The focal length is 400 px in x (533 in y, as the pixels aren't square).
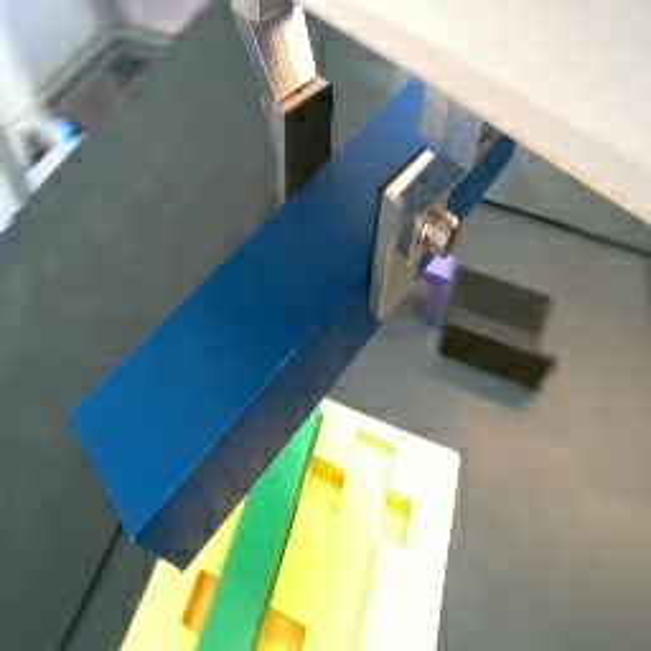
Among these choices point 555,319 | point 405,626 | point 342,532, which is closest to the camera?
point 405,626

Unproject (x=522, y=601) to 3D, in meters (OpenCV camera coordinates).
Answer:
(0.191, 0.191, 0.368)

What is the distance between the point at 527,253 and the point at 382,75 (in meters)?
0.30

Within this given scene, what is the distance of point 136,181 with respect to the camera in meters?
0.45

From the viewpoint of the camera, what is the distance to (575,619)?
362 mm

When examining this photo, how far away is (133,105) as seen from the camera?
45.6 centimetres

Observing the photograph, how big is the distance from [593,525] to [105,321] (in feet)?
1.71

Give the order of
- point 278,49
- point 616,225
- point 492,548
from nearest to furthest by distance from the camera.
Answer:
point 278,49 < point 492,548 < point 616,225

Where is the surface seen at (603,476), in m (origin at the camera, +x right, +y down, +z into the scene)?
(0.305, 0.119, 0.420)

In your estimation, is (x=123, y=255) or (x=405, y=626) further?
(x=123, y=255)

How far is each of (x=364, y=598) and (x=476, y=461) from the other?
17.8 centimetres

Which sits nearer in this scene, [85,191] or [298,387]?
[298,387]

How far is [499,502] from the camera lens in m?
0.41

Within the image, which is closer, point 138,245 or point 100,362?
point 100,362

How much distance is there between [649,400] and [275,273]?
20.27 inches

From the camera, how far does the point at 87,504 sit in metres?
0.37

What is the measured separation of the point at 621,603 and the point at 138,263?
546 millimetres

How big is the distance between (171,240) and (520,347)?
0.41 meters

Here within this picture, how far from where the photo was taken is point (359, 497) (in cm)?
36.6

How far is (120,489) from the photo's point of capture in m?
0.12

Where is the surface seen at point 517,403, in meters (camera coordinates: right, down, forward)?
(0.232, 0.065, 0.460)

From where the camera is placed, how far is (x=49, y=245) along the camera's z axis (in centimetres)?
37.8

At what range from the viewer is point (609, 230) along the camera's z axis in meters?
0.57
